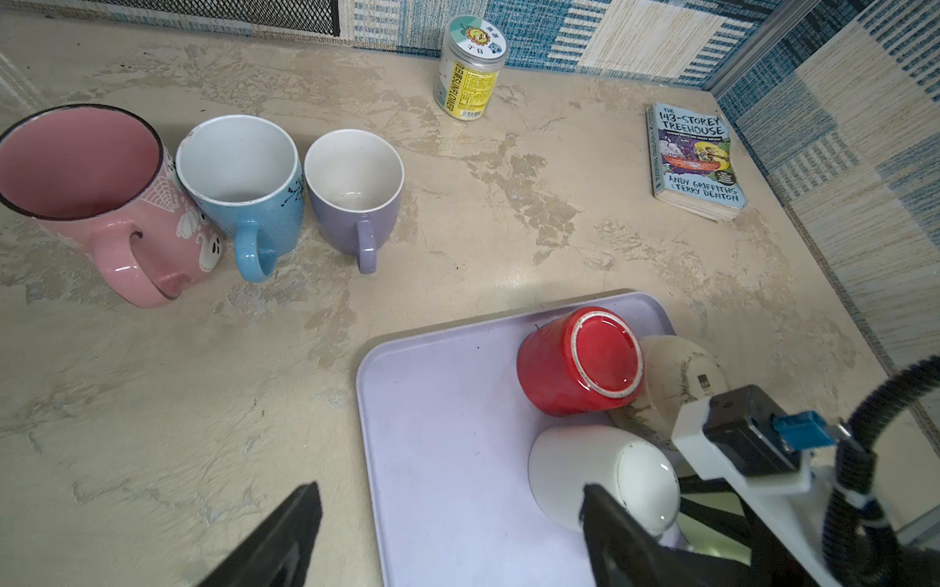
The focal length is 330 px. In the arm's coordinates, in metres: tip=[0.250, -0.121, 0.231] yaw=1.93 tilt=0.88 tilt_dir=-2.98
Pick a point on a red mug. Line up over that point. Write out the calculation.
Red mug: at (579, 361)
Where the gripper would land: (391, 442)
Gap right in the image ≈ 0.145 m
Gap up in the image ≈ 0.058 m
Image right, in the arm's axes = (cos(yaw), sin(yaw)) = (cos(1.93), sin(1.93)) = (-0.352, 0.936)
Image up, in the arm's axes = (-sin(yaw), cos(yaw)) = (-0.936, -0.352)
Move = gap right × image right + gap up × image up = 0.145 × (-0.352, 0.936) + 0.058 × (-0.936, -0.352) = (-0.105, 0.115) m
Goal = tip + move = (0.250, -0.121) + (-0.105, 0.115) = (0.145, -0.006) m
Distance to move = √((-0.105)² + 0.115²) = 0.156 m
Lined up before the move (within 0.02 m)? 0.156 ≥ 0.02, so no
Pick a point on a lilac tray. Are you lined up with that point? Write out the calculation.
Lilac tray: at (452, 422)
Where the gripper would land: (391, 442)
Gap right in the image ≈ 0.056 m
Gap up in the image ≈ 0.015 m
Image right, in the arm's axes = (cos(yaw), sin(yaw)) = (cos(1.93), sin(1.93)) = (-0.352, 0.936)
Image up, in the arm's axes = (-sin(yaw), cos(yaw)) = (-0.936, -0.352)
Move = gap right × image right + gap up × image up = 0.056 × (-0.352, 0.936) + 0.015 × (-0.936, -0.352) = (-0.034, 0.047) m
Goal = tip + move = (0.250, -0.121) + (-0.034, 0.047) = (0.216, -0.074) m
Distance to move = √((-0.034)² + 0.047²) = 0.058 m
Lined up (within 0.02 m)? 0.058 ≥ 0.02, so no
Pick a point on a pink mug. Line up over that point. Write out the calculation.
Pink mug: at (86, 162)
Where the gripper would land: (391, 442)
Gap right in the image ≈ -0.235 m
Gap up in the image ≈ 0.181 m
Image right, in the arm's axes = (cos(yaw), sin(yaw)) = (cos(1.93), sin(1.93)) = (-0.352, 0.936)
Image up, in the arm's axes = (-sin(yaw), cos(yaw)) = (-0.936, -0.352)
Move = gap right × image right + gap up × image up = -0.235 × (-0.352, 0.936) + 0.181 × (-0.936, -0.352) = (-0.087, -0.284) m
Goal = tip + move = (0.250, -0.121) + (-0.087, -0.284) = (0.163, -0.405) m
Distance to move = √((-0.087)² + (-0.284)²) = 0.297 m
Lined up before the move (within 0.02 m)? 0.297 ≥ 0.02, so no
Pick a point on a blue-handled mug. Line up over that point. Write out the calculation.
Blue-handled mug: at (354, 168)
Where the gripper would land: (391, 442)
Gap right in the image ≈ -0.055 m
Gap up in the image ≈ 0.249 m
Image right, in the arm's axes = (cos(yaw), sin(yaw)) = (cos(1.93), sin(1.93)) = (-0.352, 0.936)
Image up, in the arm's axes = (-sin(yaw), cos(yaw)) = (-0.936, -0.352)
Move = gap right × image right + gap up × image up = -0.055 × (-0.352, 0.936) + 0.249 × (-0.936, -0.352) = (-0.214, -0.139) m
Goal = tip + move = (0.250, -0.121) + (-0.214, -0.139) = (0.036, -0.260) m
Distance to move = √((-0.214)² + (-0.139)²) = 0.255 m
Lined up before the move (within 0.02 m)? 0.255 ≥ 0.02, so no
